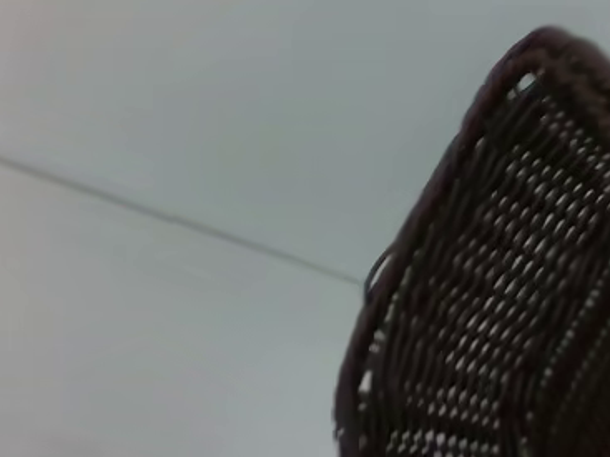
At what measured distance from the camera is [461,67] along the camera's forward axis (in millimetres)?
504

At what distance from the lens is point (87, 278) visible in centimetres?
61.3

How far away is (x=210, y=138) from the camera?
541 millimetres

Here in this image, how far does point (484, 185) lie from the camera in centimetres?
39.0

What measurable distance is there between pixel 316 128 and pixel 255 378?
20.7cm

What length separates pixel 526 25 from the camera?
48.6 centimetres

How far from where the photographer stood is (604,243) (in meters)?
0.388

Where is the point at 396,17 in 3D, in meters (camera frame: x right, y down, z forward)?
(0.044, -0.101, 0.488)

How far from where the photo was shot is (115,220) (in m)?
0.582

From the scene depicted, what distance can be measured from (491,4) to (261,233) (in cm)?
18.9

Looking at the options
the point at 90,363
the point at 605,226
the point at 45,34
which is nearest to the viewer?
the point at 605,226

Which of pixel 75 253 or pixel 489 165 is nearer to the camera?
pixel 489 165

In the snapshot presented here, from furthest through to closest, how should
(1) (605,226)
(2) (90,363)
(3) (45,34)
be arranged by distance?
(2) (90,363) > (3) (45,34) > (1) (605,226)

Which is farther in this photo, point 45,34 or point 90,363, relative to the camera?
point 90,363

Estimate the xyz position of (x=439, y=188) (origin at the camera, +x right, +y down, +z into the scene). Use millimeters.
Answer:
(53, -16, 393)

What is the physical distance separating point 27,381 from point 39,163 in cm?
18.4

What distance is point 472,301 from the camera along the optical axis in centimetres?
41.3

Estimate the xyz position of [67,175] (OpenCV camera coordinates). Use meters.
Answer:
(-0.127, -0.028, 0.562)

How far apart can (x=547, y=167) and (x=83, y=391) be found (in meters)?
0.406

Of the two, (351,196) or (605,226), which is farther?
(351,196)

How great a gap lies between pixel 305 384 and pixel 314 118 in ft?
0.709

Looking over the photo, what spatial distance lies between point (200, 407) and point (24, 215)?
0.190 meters

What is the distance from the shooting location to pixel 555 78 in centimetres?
35.7
